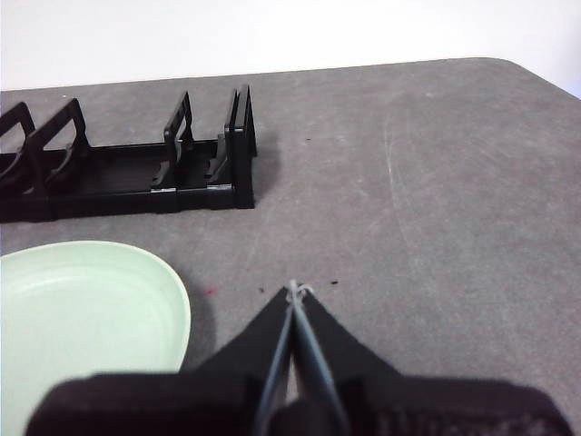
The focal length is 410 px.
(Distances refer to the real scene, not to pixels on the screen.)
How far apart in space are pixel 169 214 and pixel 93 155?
0.14 metres

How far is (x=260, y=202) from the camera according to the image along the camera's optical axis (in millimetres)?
385

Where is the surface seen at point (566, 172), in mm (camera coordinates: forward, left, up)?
(402, -262, 44)

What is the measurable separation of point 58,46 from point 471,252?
704 millimetres

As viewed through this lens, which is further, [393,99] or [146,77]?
[146,77]

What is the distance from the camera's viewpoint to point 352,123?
0.52 metres

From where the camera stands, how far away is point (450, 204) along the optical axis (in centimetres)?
36.7

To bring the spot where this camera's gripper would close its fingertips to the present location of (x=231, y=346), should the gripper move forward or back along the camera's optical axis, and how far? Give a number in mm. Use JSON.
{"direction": "back", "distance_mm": 44}

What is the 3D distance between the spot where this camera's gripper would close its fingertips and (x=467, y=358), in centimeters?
15.6

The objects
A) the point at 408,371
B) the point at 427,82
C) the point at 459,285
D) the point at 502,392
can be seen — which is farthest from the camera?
the point at 427,82

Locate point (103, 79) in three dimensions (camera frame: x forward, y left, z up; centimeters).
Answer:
(70.5, 33.4, 23.5)

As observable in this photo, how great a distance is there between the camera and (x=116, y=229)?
36.1 cm

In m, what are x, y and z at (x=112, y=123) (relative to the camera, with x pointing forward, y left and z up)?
(0.559, 0.253, 0.126)

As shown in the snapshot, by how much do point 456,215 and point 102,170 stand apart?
1.175 ft

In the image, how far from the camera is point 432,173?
41.4cm

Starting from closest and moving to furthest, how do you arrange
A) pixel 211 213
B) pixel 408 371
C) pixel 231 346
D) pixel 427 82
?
pixel 231 346 < pixel 408 371 < pixel 211 213 < pixel 427 82

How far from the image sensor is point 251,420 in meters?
0.06

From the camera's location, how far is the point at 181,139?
42.9 centimetres

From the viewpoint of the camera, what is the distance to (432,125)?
0.51 m

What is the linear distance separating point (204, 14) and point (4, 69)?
0.35m

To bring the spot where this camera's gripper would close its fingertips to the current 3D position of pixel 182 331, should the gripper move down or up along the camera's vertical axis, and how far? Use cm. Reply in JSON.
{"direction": "down", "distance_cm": 4.2}

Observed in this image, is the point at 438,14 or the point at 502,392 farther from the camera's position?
the point at 438,14

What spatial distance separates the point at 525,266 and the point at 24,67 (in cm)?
78.8

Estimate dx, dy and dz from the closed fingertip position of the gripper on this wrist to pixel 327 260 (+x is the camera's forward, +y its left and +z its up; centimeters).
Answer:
(18.1, -2.3, -0.8)

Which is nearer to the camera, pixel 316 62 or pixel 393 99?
pixel 393 99

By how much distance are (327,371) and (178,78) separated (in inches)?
28.32

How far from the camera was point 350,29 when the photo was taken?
685mm
